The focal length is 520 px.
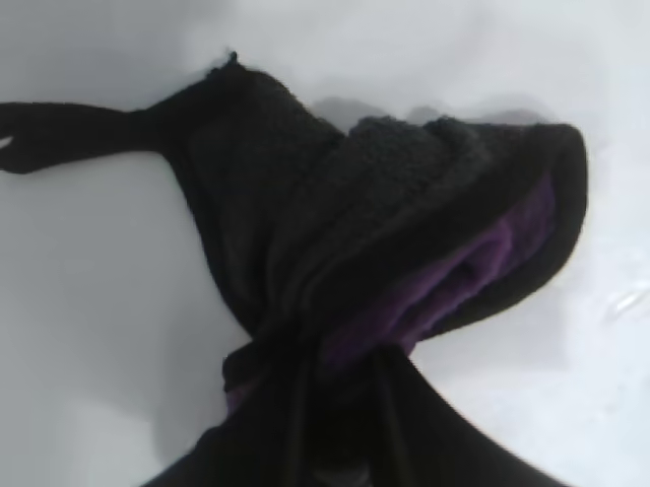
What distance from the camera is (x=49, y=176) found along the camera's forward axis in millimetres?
133

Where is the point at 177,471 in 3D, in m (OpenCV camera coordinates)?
(-0.019, 0.031, 0.068)

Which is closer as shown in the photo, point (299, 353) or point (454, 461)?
point (454, 461)

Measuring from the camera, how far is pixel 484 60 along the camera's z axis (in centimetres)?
12.3

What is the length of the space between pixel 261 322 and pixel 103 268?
46 millimetres

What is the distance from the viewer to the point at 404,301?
0.108m

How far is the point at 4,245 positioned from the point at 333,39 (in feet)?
0.319

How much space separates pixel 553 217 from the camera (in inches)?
5.00

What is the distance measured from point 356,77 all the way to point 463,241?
1.83 inches

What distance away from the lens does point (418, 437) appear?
0.246 ft

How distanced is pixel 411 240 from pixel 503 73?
48mm

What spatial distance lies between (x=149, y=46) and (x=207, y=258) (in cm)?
5.3

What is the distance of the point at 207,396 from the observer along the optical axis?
0.446ft

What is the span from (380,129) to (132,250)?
71mm

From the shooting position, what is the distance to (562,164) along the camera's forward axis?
0.124 m

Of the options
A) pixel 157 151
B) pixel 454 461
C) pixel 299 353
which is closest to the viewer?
pixel 454 461

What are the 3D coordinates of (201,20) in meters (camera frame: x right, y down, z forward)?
(-0.030, -0.050, 0.123)

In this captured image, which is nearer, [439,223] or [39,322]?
[439,223]

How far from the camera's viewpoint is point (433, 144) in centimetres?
11.5

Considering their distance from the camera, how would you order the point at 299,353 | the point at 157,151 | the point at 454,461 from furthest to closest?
1. the point at 157,151
2. the point at 299,353
3. the point at 454,461

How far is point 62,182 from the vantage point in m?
0.133

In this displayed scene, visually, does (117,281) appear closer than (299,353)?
No

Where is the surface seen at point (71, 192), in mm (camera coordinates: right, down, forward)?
(-65, -10, 134)
